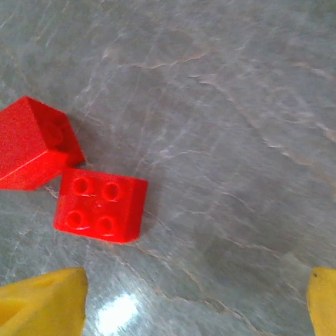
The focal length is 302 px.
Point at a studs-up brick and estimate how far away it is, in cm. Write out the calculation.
Location: (101, 206)
Opposite edges: (58, 198), (143, 213)
Span in pixels = √((143 - 58)² + (213 - 198)²) = 86 px
Physical span ≈ 4.3 cm
Distance = focal length × physical span / span in pixels = 302 × 4.3 / 86 = 15.1 cm
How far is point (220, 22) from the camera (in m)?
0.16
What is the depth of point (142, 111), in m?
0.17
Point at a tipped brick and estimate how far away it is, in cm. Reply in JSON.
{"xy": [21, 144], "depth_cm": 14.2}
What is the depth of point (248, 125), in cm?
15.2
